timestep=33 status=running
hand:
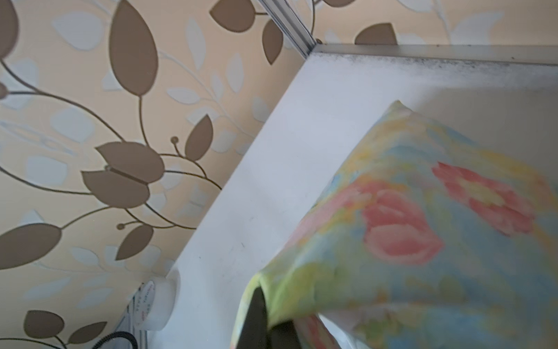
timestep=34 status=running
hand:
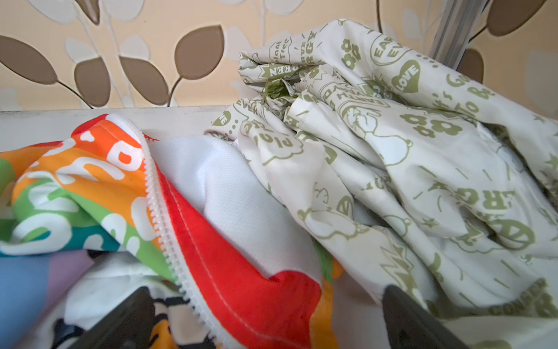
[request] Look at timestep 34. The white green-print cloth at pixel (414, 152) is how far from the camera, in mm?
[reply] around 145 millimeters
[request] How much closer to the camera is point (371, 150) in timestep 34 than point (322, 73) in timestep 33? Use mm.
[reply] 291 millimeters
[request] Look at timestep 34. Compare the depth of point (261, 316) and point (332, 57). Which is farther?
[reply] point (332, 57)
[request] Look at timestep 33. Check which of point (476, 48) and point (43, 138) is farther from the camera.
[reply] point (43, 138)
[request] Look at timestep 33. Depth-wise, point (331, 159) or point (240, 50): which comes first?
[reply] point (331, 159)
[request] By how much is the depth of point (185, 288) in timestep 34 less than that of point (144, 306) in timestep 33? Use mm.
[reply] 386 millimeters
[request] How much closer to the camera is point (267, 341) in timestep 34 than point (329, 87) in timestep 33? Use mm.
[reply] 325 millimeters
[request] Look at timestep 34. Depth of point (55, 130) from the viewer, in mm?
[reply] around 376 millimeters
